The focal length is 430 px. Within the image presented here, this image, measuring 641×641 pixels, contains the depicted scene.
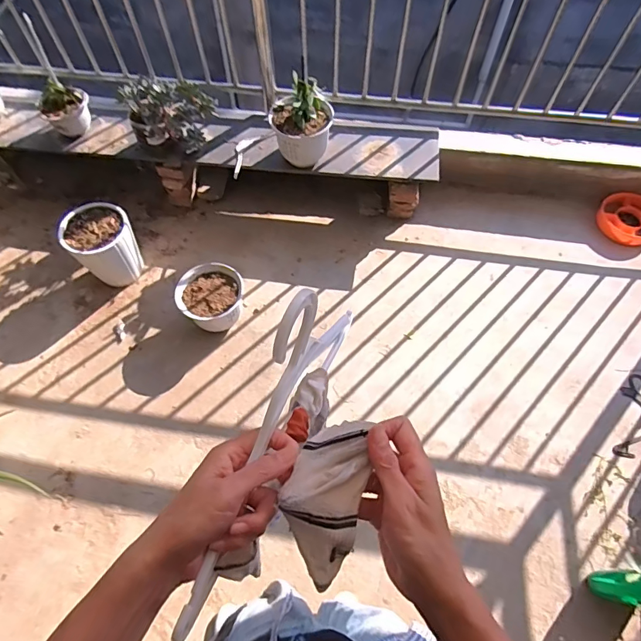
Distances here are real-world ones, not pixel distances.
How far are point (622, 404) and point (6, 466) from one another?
6.854 ft

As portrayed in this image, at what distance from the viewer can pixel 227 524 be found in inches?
12.87

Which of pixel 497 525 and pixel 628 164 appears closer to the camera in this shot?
pixel 497 525

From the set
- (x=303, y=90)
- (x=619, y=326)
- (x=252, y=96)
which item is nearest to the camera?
(x=303, y=90)

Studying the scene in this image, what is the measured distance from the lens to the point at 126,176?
2.046m

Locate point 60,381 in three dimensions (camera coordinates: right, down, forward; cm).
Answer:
(-97.3, 22.9, 161.8)

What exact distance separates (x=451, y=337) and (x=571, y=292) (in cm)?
54.7

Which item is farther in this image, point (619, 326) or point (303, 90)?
point (619, 326)

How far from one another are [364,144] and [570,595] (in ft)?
5.444

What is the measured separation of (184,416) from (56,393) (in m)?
0.503

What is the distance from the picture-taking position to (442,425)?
147.3cm

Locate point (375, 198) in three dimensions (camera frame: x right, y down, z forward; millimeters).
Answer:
(247, -545, 1932)

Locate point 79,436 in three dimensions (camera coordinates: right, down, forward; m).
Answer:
(-0.849, 0.410, 1.525)

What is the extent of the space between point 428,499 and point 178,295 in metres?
1.390

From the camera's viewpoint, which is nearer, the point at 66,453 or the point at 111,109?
the point at 66,453

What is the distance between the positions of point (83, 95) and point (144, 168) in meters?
0.424

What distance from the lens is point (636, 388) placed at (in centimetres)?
151.6

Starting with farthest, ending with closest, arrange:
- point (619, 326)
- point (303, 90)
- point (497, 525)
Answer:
point (619, 326)
point (303, 90)
point (497, 525)

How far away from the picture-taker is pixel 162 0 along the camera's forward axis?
5.324 ft

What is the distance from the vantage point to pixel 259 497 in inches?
14.14

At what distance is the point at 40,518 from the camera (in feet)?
4.571

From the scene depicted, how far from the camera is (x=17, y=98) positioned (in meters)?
1.922

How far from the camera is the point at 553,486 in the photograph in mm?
1381
